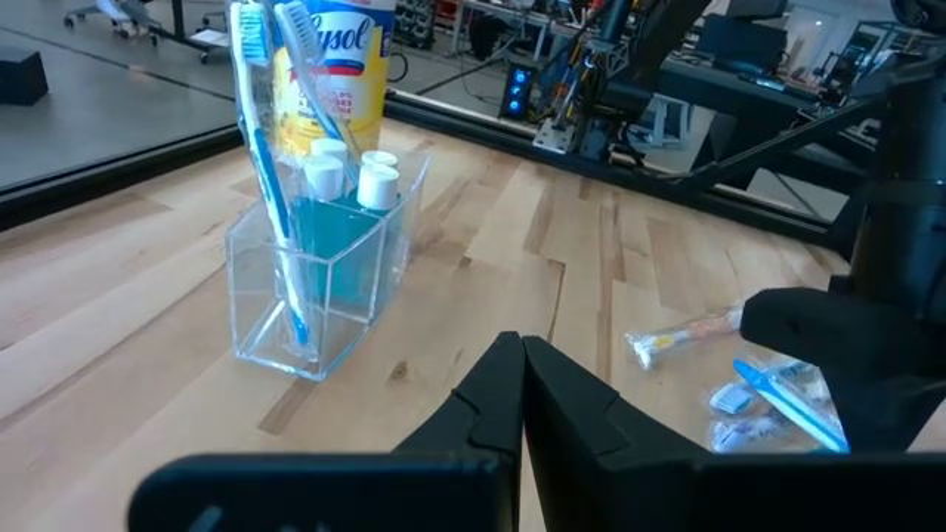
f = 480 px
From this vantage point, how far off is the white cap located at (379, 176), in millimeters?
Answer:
About 277 millimeters.
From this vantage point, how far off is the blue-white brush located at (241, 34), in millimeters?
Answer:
About 241 millimeters.
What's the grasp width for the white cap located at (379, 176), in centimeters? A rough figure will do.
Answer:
About 2 centimeters.
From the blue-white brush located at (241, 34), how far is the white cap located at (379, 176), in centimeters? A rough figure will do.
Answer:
About 10 centimeters.
